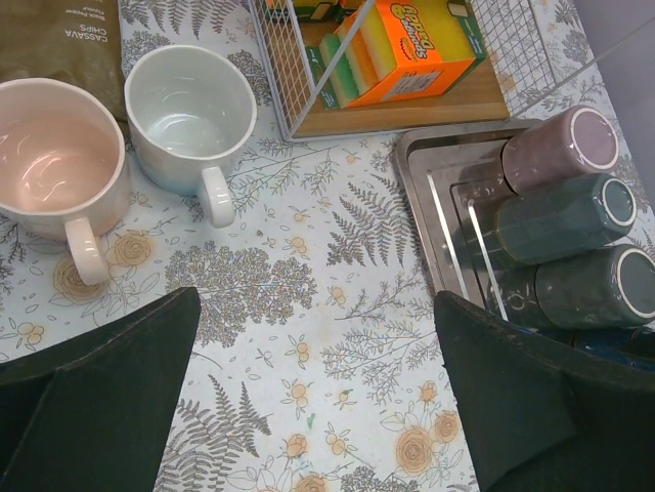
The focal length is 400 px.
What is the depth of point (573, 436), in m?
0.07
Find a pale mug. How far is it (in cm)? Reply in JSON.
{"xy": [191, 107], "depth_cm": 34.1}
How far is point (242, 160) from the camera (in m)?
0.37
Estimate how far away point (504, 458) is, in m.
0.10
